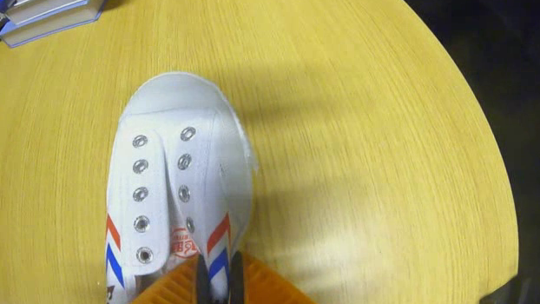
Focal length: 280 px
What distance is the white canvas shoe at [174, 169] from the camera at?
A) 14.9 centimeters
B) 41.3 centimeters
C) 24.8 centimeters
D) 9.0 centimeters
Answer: A
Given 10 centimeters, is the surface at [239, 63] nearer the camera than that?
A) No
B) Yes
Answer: A
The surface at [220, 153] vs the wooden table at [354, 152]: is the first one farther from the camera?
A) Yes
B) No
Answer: B
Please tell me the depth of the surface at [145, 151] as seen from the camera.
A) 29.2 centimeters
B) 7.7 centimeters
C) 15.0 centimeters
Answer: C
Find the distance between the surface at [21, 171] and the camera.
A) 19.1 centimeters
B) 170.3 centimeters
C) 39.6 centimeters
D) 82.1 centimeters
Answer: A
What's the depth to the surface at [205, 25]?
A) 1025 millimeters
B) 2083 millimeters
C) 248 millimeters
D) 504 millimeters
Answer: C
